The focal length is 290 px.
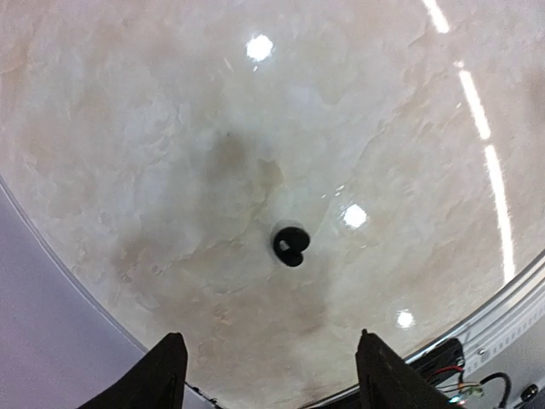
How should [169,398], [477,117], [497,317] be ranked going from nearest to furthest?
[169,398] → [477,117] → [497,317]

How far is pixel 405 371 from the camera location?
68 millimetres

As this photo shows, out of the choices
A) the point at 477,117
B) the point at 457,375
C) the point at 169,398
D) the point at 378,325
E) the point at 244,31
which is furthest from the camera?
the point at 457,375

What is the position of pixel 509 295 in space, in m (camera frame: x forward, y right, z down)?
(0.239, 0.271, 0.107)

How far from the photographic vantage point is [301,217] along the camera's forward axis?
18.9 cm

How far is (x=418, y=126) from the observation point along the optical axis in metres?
0.173

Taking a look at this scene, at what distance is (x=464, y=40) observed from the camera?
0.153 metres

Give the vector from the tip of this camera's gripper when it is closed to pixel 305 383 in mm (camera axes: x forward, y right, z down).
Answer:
(157, 35, 129)

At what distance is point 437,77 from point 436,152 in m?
0.053

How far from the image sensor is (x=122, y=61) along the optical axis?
5.84 inches

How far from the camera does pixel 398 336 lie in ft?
0.777

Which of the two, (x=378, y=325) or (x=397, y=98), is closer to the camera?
(x=397, y=98)

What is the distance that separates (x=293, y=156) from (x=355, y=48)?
0.079 m

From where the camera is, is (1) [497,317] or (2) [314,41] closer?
(2) [314,41]

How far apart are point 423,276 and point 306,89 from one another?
6.89 inches

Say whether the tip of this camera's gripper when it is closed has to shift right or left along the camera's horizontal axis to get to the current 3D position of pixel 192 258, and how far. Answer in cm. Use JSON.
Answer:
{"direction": "left", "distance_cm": 5.4}

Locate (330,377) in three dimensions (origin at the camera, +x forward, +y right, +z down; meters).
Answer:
(0.250, 0.061, 0.177)

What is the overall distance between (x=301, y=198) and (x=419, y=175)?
86 mm

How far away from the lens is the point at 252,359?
23.2cm

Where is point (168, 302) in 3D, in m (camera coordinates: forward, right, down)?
(0.206, -0.079, 0.078)

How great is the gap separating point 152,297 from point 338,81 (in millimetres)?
202

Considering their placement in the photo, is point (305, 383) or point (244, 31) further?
point (305, 383)

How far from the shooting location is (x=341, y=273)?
206 mm

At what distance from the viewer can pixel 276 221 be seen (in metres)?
0.189

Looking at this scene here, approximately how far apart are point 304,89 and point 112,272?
0.188 meters

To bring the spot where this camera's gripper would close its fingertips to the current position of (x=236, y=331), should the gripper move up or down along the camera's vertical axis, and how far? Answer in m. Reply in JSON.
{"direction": "down", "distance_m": 0.054}

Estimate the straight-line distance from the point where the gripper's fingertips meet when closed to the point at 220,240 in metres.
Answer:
0.107
